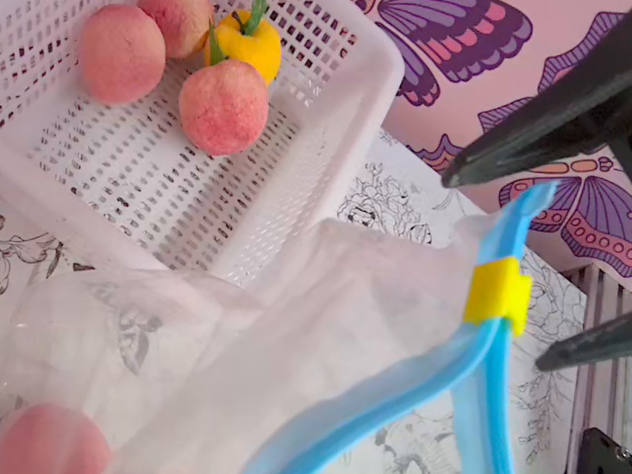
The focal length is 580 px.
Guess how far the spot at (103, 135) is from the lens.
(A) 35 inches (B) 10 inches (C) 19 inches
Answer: C
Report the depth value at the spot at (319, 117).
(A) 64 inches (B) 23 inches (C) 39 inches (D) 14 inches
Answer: B
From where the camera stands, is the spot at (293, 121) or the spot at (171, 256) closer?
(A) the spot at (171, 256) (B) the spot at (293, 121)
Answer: A
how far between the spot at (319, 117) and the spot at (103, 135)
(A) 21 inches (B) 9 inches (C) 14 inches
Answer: B
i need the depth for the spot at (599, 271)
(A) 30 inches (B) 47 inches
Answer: A
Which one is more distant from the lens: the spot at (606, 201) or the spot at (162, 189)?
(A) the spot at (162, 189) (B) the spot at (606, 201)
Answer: B
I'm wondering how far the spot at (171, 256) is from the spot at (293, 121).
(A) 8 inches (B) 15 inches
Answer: A
